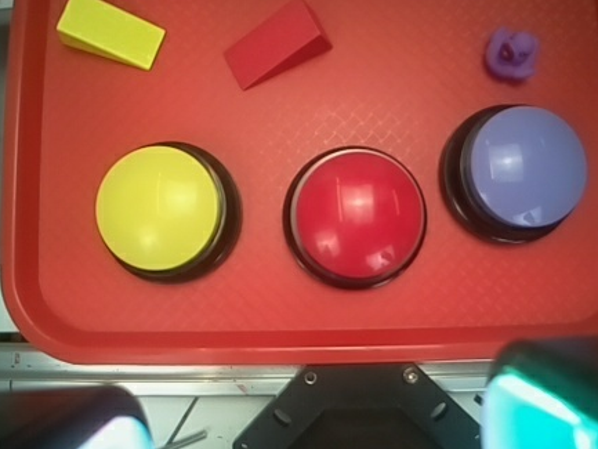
What's the camera depth reading for the yellow wedge located at (111, 29)?

Around 29.1 cm.

Could you tell me how far apart the red tray located at (334, 318) and the lavender-blue button located at (517, 170) really are?

I get 14.1 cm.

At what distance from the camera does the red tray located at (334, 318) appear?

Estimated at 28.5 cm.

camera to the red button located at (358, 214) distance pls

Roughly 25.9 cm.

